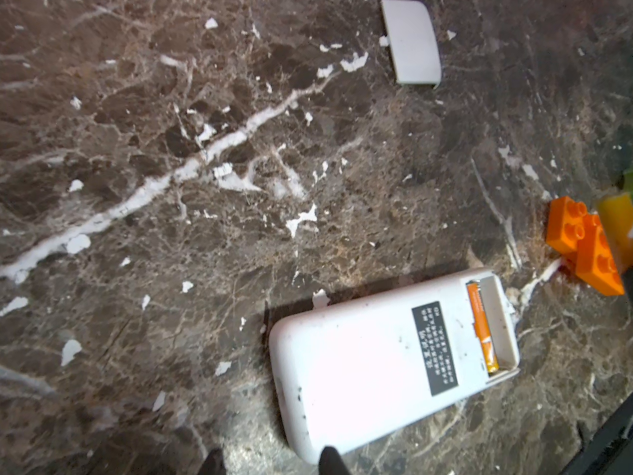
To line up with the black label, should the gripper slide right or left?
right
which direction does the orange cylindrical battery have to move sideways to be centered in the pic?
left
